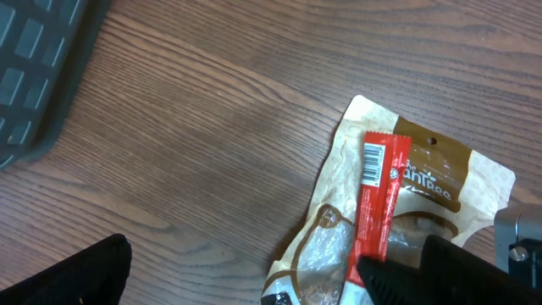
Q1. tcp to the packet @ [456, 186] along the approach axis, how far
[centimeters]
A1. 12.1cm.

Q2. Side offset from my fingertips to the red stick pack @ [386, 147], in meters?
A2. 0.091m right.

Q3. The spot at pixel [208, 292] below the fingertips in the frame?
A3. Yep.

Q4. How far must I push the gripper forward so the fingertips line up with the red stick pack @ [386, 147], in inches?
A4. 5.0in.

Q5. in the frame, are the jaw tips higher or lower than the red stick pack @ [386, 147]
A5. Lower.

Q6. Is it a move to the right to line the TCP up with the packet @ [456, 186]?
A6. Yep.

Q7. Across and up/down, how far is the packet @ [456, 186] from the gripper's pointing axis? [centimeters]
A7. 15.3cm right, 5.2cm down.

